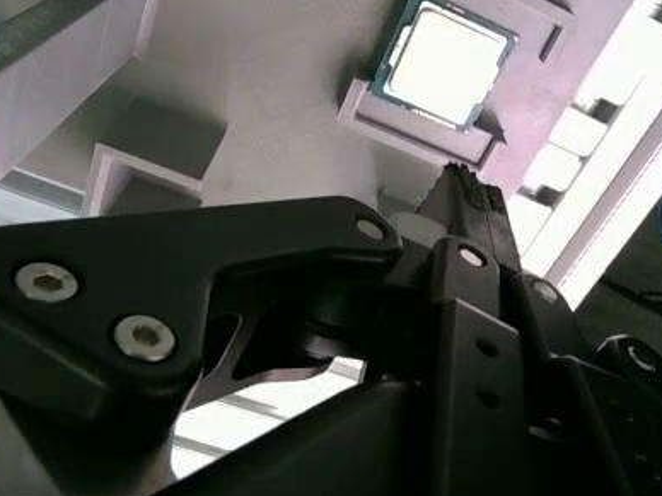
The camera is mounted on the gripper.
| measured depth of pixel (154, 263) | 8.9 cm |
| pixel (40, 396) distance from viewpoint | 7.5 cm |
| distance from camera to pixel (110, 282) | 8.3 cm |
